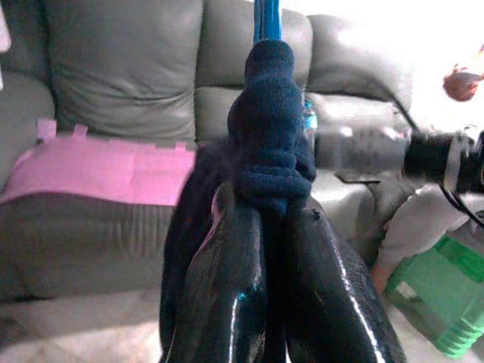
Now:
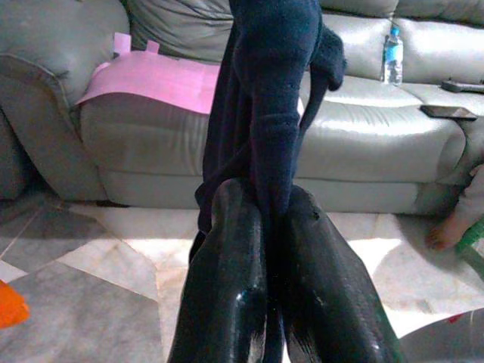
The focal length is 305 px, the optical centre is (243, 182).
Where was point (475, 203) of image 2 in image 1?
[392, 253]
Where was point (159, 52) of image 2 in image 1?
[88, 134]
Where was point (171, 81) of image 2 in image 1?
[100, 168]
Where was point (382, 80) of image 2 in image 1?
hidden
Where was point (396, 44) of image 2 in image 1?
[310, 114]
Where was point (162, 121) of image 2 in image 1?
[92, 213]
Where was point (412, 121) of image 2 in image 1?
[329, 186]
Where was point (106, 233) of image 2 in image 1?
[28, 335]
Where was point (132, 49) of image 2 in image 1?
[58, 132]
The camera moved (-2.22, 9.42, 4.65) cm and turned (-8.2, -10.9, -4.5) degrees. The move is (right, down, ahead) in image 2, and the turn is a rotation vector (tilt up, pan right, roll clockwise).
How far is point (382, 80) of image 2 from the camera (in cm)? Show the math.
In image 1: hidden, so can't triangulate
Depth ~ 128.5 cm
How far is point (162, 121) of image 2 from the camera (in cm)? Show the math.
In image 1: (92, 213)
Lens distortion: small
With the camera's turn undone = (92, 213) rotated by (8.2, 10.9, 4.5) degrees = (159, 160)
Disparity in y = 160 - 121 = 39 px
Pixels from centre = 160 - 182 = -22 px
Depth = (focal length * move down - pixels from centre * move ahead) / disparity = (305 * 9.42 - (-22) * 4.65) / 39 = (2873.1 - (-102.3)) / 39 = 2975.4 / 39 = 76.3 cm
